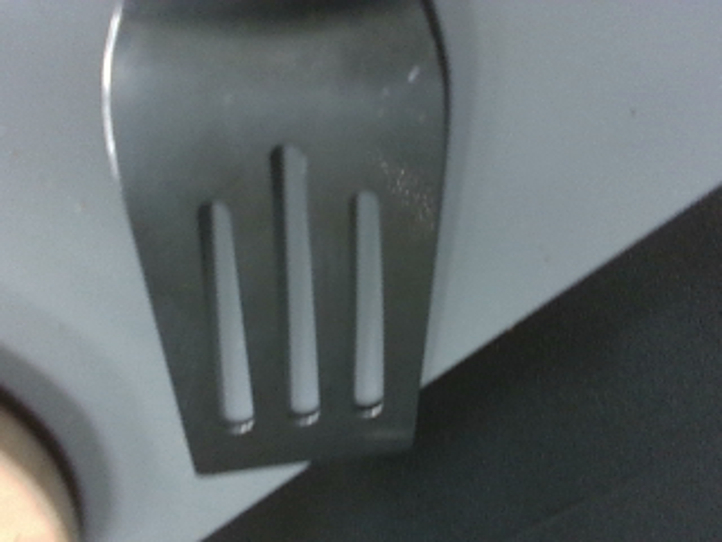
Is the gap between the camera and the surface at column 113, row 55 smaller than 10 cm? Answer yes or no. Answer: yes
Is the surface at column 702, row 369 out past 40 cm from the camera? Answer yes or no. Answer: no
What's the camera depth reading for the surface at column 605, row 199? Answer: approximately 11.2 cm
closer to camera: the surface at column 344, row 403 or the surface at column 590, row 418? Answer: the surface at column 344, row 403
